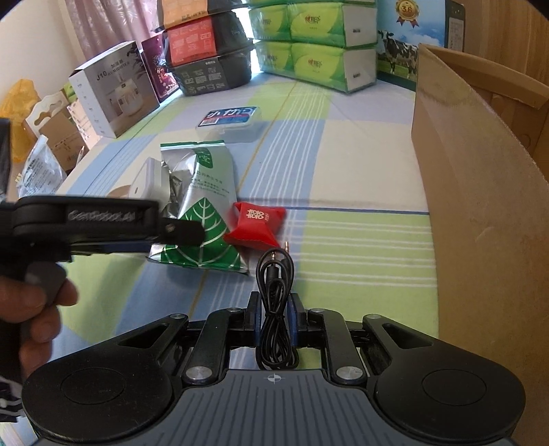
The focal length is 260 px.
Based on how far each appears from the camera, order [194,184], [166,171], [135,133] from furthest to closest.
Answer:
[135,133] > [166,171] > [194,184]

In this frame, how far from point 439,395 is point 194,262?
0.182 m

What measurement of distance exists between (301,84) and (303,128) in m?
0.187

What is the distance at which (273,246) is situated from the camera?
0.199 m

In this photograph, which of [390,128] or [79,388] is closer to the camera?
[79,388]

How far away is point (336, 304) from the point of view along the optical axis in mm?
176

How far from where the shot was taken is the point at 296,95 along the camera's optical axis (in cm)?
40.0

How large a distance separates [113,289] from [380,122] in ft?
1.262

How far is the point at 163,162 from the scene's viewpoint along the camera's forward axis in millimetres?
257

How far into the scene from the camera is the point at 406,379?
50mm

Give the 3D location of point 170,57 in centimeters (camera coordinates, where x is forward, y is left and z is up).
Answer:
(40.5, 21.6, 37.3)

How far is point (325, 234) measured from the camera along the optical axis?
215 millimetres

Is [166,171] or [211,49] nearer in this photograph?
[166,171]

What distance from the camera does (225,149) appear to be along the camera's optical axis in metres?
0.285

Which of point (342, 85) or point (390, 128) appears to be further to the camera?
point (342, 85)

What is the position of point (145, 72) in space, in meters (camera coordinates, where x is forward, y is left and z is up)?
(0.424, 0.279, 0.359)

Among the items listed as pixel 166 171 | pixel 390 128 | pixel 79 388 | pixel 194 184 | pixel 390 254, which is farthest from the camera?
pixel 390 128

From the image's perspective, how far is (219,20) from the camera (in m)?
0.350

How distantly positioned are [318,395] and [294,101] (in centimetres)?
42.4

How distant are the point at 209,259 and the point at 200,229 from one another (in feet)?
0.107

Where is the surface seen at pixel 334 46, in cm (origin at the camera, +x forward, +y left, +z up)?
(32.2, -9.7, 30.8)

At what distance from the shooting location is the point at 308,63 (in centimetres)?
38.7

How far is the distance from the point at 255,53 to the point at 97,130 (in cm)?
41.2
